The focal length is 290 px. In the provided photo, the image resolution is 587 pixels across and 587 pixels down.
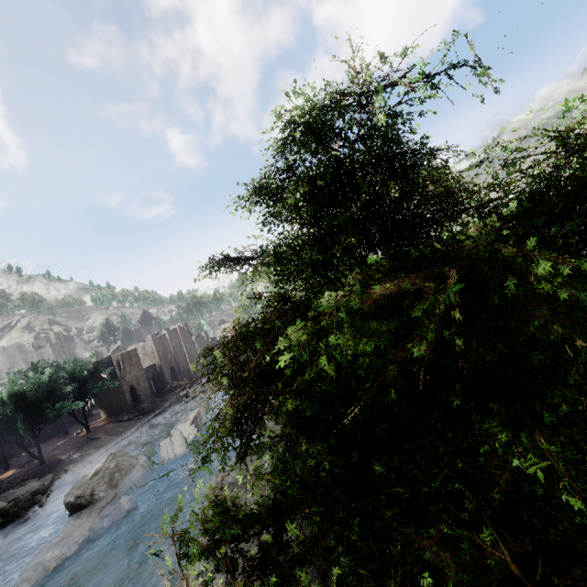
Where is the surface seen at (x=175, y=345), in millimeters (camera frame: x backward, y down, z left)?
(-67625, 11940, 27156)

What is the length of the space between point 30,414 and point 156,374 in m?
26.0

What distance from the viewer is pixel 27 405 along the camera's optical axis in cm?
3484

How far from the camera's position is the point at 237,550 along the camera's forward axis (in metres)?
4.25

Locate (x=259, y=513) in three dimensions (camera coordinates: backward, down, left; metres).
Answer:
(-4.27, 3.19, 0.50)

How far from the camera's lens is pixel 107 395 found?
51.0 meters

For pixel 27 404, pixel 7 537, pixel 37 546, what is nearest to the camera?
pixel 37 546

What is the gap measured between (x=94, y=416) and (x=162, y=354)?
623 inches

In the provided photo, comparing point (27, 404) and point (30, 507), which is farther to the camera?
point (27, 404)

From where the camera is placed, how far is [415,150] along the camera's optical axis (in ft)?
14.3

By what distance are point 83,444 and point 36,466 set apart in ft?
16.6

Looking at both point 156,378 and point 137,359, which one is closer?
point 137,359

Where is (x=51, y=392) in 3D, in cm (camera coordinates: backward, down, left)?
(-3622, 1217, 2982)

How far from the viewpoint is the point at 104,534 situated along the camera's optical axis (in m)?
22.1

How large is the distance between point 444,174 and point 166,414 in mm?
53269

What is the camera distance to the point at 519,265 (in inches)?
97.6

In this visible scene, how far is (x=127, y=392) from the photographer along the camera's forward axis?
2019 inches

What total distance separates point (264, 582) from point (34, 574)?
26.7 meters

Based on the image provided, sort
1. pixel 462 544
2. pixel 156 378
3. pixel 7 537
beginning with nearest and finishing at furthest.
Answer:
pixel 462 544 < pixel 7 537 < pixel 156 378

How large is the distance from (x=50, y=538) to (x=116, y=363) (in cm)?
3817

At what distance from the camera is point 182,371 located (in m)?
66.9

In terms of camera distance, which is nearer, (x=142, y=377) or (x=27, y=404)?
(x=27, y=404)

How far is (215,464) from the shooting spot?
88.4 ft
